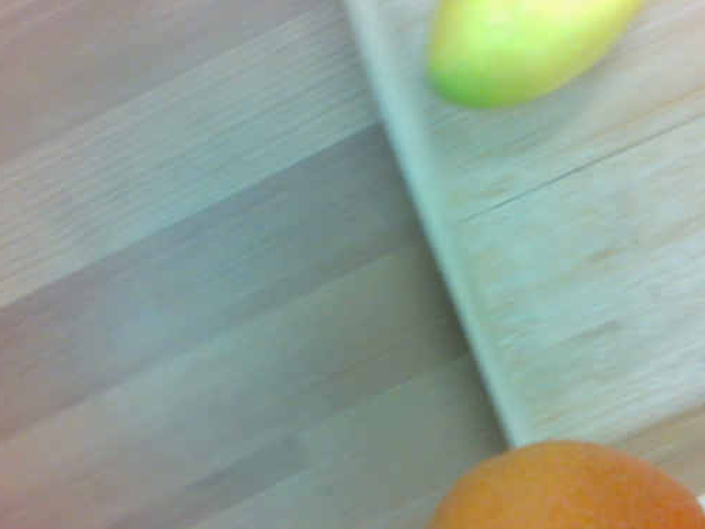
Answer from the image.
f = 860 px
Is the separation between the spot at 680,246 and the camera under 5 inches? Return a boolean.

false

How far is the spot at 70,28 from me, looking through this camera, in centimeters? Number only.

27.7

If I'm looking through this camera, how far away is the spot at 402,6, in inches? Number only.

10.3

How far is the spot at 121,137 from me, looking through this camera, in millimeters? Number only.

280

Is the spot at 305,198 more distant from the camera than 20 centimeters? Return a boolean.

true

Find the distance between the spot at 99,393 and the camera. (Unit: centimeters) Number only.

28.9

